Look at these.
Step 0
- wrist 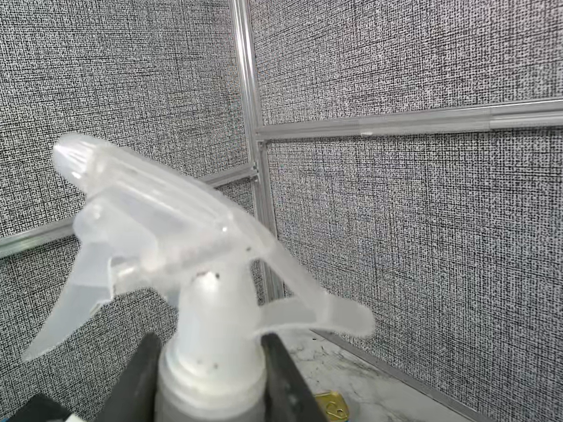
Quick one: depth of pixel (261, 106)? 79.6 cm
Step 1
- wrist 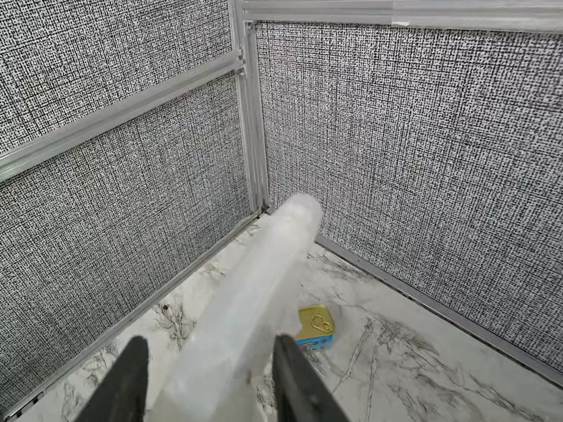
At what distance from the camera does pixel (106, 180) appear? 51.0 cm
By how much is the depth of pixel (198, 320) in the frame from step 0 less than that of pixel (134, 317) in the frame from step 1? 55.6 cm
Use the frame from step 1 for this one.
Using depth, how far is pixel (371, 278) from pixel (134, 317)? 50.2 cm
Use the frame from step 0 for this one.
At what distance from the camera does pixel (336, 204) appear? 73.4 cm
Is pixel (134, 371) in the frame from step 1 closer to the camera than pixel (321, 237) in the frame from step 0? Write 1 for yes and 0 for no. 1
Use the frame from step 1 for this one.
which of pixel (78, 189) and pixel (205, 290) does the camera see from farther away Pixel (205, 290)
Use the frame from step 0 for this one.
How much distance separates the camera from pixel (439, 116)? 52.1 cm
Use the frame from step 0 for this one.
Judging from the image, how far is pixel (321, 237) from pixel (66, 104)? 61.5 cm
